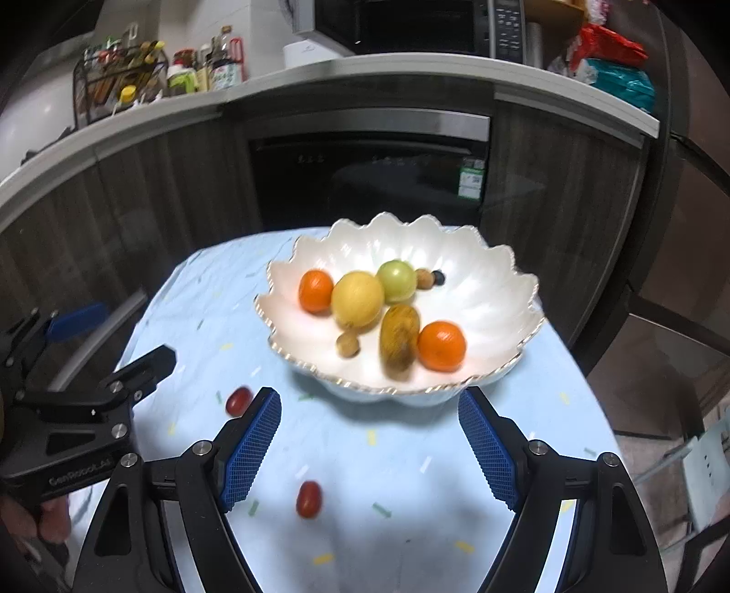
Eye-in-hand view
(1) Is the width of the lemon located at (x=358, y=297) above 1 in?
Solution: yes
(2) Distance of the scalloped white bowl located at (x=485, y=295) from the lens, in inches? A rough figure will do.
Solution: 12 in
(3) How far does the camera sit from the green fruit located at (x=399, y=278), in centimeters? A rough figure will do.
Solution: 30 cm
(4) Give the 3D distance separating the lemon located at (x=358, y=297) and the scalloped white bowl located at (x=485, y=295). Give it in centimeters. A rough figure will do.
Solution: 15 cm
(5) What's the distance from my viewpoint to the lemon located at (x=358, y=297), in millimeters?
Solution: 271 mm
